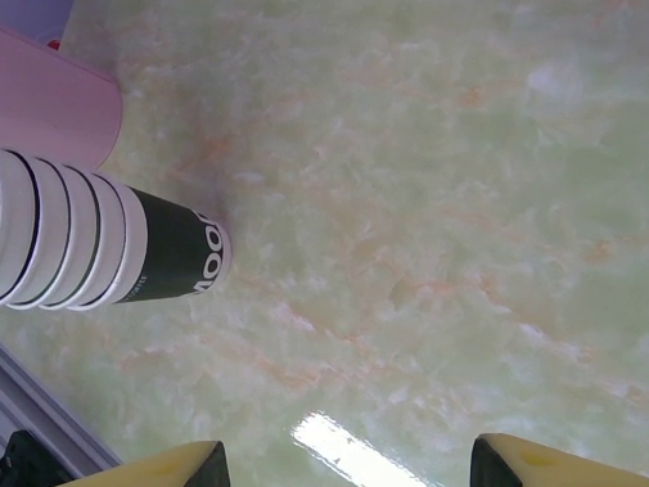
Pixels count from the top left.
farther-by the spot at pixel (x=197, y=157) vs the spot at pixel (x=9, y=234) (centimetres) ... 18.3
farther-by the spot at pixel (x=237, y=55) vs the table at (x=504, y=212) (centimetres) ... 11.6
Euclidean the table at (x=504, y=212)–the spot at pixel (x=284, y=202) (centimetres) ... 15.9
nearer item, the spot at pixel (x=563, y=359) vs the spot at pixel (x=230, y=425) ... spot at pixel (x=563, y=359)
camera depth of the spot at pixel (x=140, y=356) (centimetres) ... 43.3
